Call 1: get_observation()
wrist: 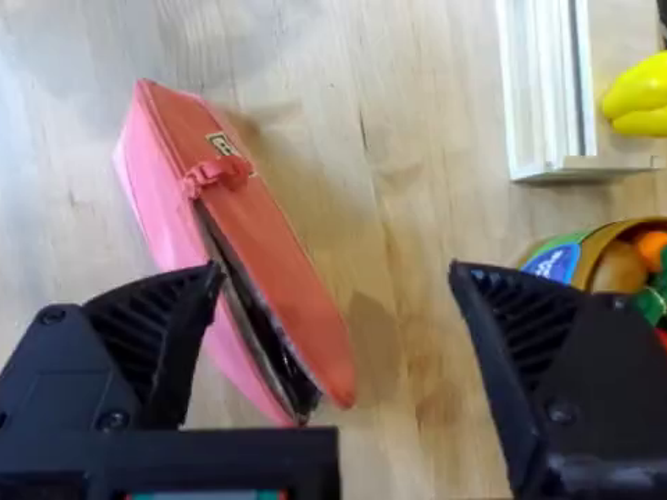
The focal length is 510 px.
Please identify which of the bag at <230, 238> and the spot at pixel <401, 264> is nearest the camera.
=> The bag at <230, 238>
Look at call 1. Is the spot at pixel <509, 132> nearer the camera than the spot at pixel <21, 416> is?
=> No
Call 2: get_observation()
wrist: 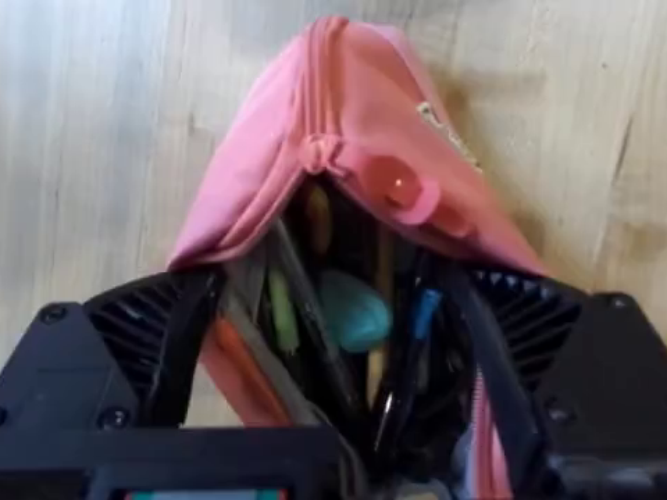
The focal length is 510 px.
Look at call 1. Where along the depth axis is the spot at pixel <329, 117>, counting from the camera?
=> Approximately 15.2 in
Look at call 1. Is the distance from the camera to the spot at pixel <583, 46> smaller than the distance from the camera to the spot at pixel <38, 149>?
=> No
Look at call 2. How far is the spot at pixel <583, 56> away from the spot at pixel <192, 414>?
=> Approximately 10.8 in
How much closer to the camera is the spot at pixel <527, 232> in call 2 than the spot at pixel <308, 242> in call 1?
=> 4.9 in
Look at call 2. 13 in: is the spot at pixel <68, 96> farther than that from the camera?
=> No
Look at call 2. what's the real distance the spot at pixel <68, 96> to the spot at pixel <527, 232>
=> Approximately 9.4 in
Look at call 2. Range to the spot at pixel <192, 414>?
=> Approximately 11.2 in
